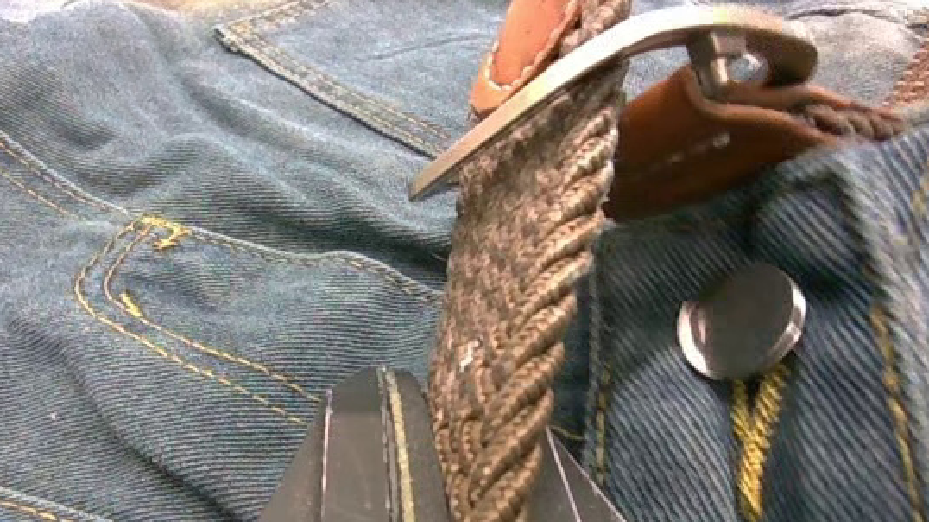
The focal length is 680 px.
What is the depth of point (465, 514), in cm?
6.2
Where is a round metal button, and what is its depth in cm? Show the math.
Location: (741, 318)
Endpoints: (687, 361), (799, 289)
Apparent span = sqrt((799 - 687)**2 + (361 - 289)**2) = 133 px
True span ~ 1.6 cm
Depth = focal length * true span / apparent span = 680 * 1.6 / 133 = 8.2 cm
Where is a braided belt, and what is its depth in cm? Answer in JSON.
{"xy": [506, 375], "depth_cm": 6.3}
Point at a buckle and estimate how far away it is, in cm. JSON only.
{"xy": [638, 38], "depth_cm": 6.7}
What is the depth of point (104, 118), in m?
0.198
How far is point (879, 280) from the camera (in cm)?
7.8
